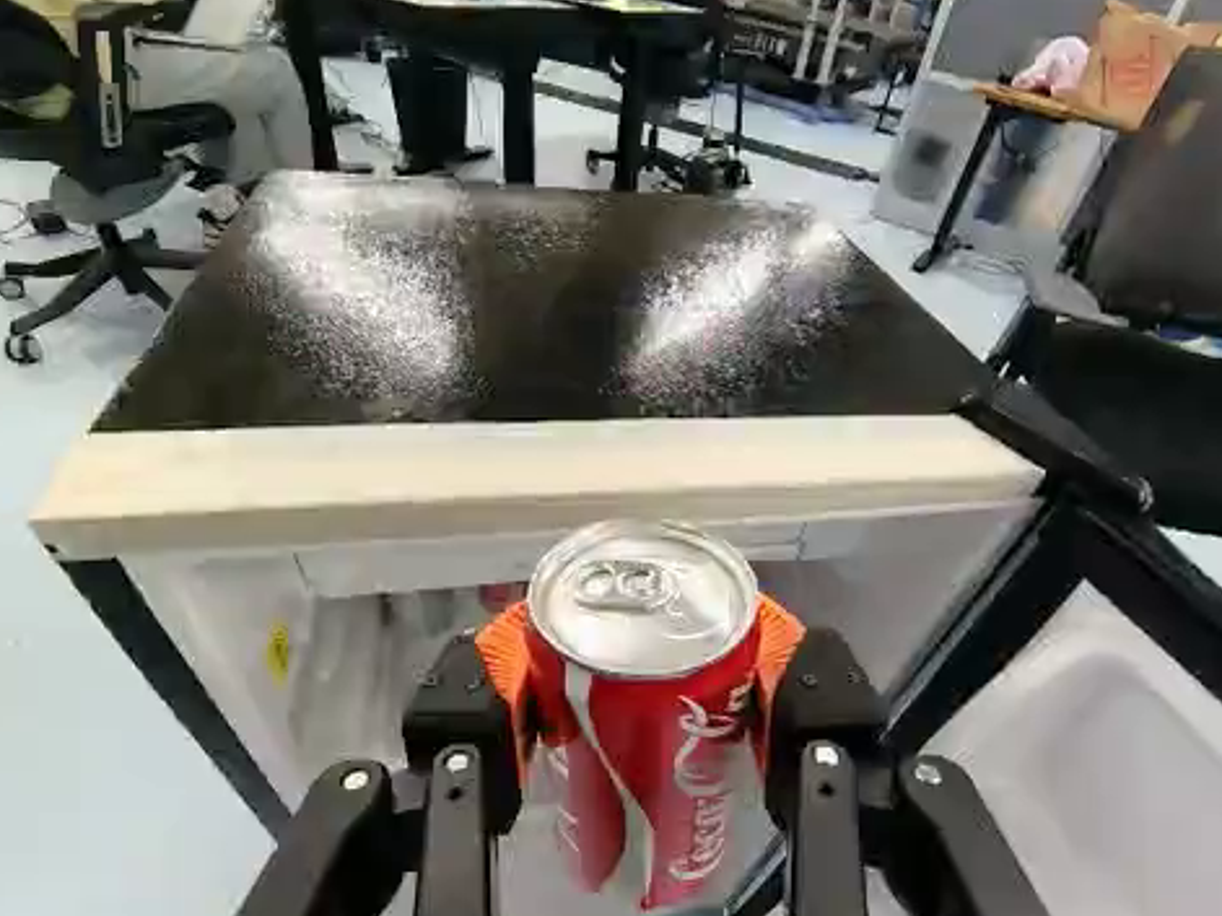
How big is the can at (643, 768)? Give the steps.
True size ~ 10.8 cm
Endpoints: (643, 522), (643, 904)
Size in pixels = 904 - 522 = 382 px
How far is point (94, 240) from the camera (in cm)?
205.0
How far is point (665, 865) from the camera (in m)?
0.17
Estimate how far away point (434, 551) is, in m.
0.25
